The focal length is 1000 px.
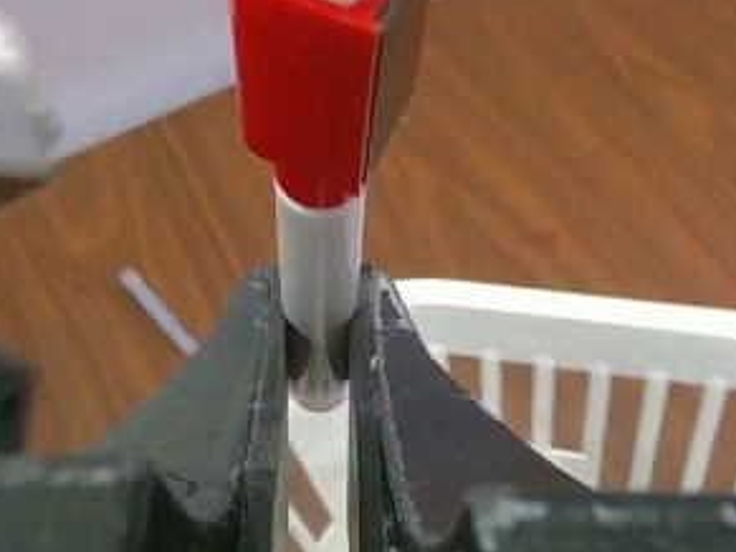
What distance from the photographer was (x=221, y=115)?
2.295 ft

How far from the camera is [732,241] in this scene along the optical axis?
1.918 feet

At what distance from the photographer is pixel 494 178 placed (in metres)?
0.635

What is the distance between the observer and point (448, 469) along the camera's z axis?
0.258 ft

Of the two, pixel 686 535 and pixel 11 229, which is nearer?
pixel 686 535

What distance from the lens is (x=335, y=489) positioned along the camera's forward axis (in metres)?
0.465

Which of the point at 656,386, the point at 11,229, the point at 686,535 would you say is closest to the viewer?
the point at 686,535

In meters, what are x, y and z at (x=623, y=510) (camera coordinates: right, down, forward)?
(0.009, 0.008, 0.035)

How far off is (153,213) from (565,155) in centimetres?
27.2

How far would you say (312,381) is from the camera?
13.0 centimetres

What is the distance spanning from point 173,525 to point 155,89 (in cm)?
71.1

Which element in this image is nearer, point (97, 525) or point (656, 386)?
point (97, 525)

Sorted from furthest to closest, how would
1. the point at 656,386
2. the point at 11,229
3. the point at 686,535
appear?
1. the point at 11,229
2. the point at 656,386
3. the point at 686,535

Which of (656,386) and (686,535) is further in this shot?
(656,386)

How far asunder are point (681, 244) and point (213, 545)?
0.576 metres

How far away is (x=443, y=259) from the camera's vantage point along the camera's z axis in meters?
0.606

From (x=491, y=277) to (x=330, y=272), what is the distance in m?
0.486

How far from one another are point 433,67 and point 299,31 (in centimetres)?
63.9

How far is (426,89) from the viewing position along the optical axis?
0.688 metres

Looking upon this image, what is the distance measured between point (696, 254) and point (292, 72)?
0.540 meters

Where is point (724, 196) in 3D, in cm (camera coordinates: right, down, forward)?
(21.4, -4.9, 60.5)

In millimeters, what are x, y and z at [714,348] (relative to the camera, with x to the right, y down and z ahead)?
(128, 26, 377)

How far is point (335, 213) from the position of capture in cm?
10.3
